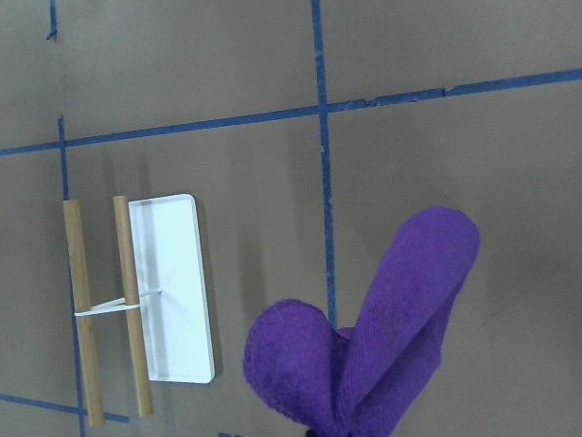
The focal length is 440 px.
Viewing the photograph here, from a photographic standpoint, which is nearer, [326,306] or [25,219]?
[326,306]

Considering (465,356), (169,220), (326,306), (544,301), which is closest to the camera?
(544,301)

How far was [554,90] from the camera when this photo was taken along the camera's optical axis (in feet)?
1.330

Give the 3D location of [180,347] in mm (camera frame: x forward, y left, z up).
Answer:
(577, 146, -170)

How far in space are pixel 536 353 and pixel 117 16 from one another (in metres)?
0.644

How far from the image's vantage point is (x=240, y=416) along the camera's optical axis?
54.9 cm

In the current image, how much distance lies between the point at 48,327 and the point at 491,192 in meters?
0.648

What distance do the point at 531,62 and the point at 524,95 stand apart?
0.099ft

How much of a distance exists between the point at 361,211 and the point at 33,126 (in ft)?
1.703

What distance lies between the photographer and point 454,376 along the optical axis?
1.478 feet

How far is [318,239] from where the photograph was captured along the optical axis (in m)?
0.500

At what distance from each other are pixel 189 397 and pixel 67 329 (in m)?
0.228

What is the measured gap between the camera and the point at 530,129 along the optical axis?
41.4cm

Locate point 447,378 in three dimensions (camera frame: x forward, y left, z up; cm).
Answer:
(45.3, -16.2, -16.7)

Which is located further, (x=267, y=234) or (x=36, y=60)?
(x=36, y=60)

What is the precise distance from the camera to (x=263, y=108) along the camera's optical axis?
1.699ft

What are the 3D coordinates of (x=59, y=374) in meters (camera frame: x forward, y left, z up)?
(0.668, 0.355, -0.238)

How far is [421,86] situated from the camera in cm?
45.0

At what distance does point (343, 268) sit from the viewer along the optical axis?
0.490 m

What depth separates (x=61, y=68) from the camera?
0.635 metres

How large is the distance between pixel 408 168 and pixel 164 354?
15.64 inches

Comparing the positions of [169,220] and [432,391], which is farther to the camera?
[169,220]

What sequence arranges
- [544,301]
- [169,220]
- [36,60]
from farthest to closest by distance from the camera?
1. [36,60]
2. [169,220]
3. [544,301]
